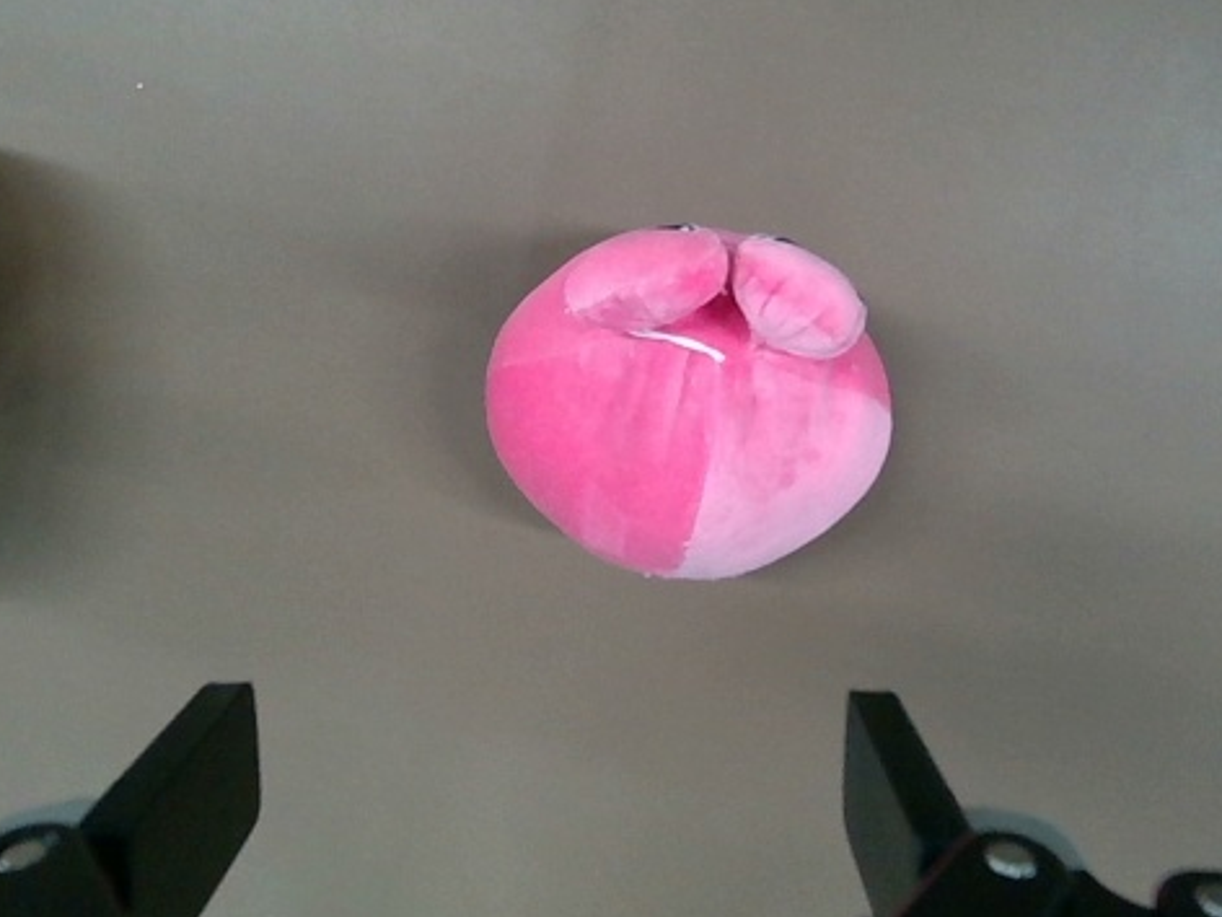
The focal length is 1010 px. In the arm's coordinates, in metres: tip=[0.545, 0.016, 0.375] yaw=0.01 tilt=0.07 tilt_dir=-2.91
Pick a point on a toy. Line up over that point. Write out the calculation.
Toy: pixel (689, 407)
Spot straight below the gripper: (636, 419)
Offset right in the image ≈ 0.021 m
Offset up in the image ≈ 0.006 m
Image right, in the arm's axes = (cos(yaw), sin(yaw)) = (cos(0.01), sin(0.01)) = (1.000, 0.010)
Image up, in the arm's axes = (-sin(yaw), cos(yaw)) = (-0.010, 1.000)
Move = offset right × image right + offset up × image up = 0.021 × (1.000, 0.010) + 0.006 × (-0.010, 1.000) = (0.021, 0.006) m
Target = tip + move = (0.545, 0.016) + (0.021, 0.006) = (0.566, 0.022) m
Distance to move = √(0.021² + 0.006²) = 0.022 m
Lined up before the move (within 0.02 m)? 0.022 ≥ 0.02, so no
